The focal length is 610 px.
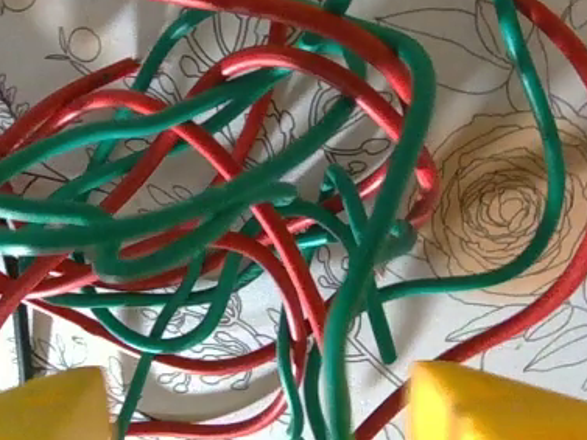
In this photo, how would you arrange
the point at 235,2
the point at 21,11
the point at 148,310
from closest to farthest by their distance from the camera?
the point at 235,2
the point at 21,11
the point at 148,310

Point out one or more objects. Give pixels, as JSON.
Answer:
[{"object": "green cable", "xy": [245, 187]}]

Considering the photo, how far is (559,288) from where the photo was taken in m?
0.121

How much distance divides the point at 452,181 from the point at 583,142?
24 millimetres

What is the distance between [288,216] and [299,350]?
0.030 m

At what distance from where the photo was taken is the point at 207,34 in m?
0.112

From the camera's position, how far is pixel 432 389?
0.085 meters

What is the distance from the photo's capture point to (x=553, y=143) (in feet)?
0.369

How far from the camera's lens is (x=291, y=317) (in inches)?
4.90

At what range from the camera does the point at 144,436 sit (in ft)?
0.485

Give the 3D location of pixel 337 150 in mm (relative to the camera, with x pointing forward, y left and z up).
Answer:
(118, -8, 14)

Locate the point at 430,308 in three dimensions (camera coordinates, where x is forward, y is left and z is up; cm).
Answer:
(12.9, -2.8, -1.8)

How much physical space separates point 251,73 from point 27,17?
51 millimetres

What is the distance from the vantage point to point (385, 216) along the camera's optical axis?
7.7 cm

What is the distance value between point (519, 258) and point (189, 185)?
6.6 centimetres

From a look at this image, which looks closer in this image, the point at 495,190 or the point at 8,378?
the point at 495,190

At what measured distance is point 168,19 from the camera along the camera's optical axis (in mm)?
112

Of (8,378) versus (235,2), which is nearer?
(235,2)
